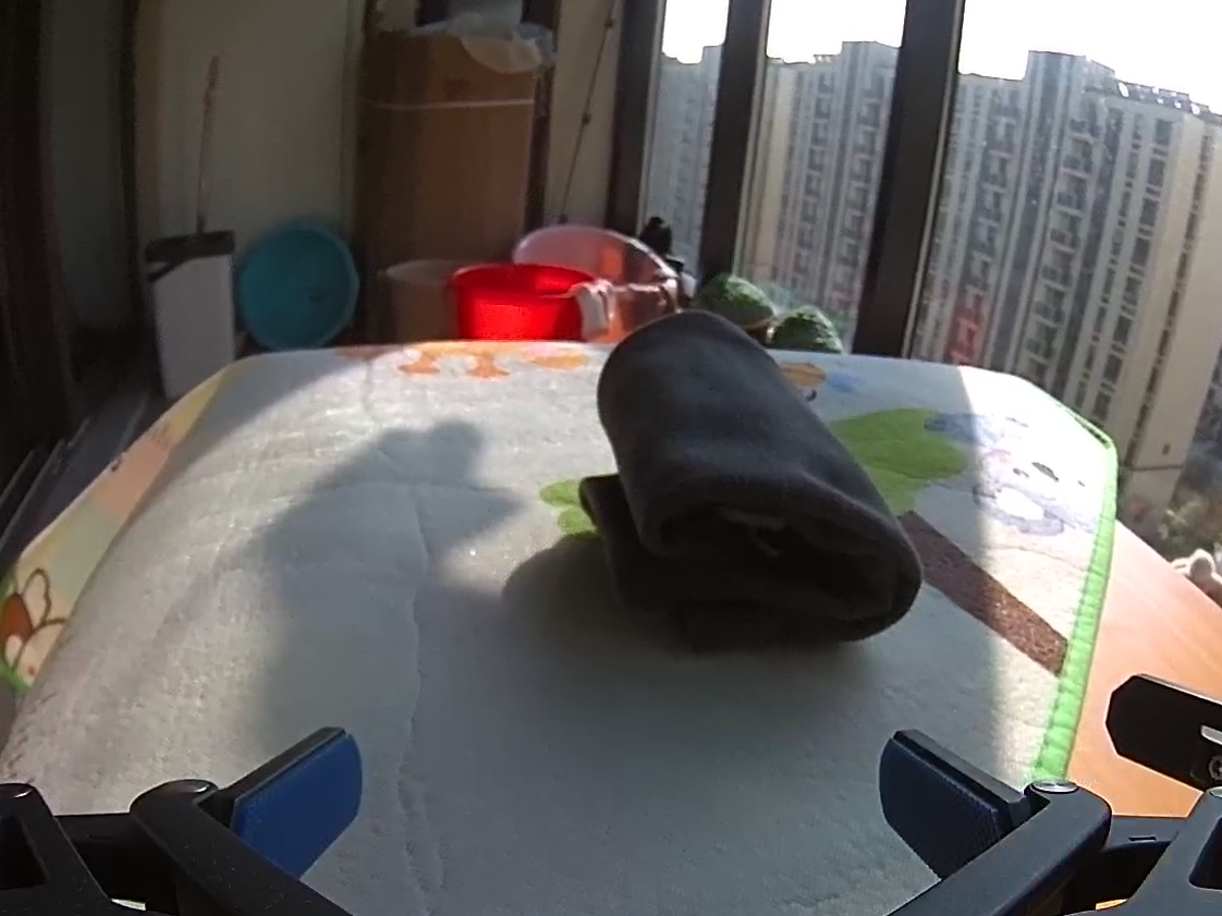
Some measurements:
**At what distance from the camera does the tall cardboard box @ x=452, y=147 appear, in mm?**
About 1919 millimetres from the camera.

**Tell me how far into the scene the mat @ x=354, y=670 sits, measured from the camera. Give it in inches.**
It's 10.2 inches away.

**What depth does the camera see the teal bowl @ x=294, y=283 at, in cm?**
It's 203.7 centimetres away.

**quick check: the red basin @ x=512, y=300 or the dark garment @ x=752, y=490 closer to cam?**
Looks like the dark garment.

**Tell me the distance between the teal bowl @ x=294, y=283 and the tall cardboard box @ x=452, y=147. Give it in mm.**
That's roughly 566 millimetres.

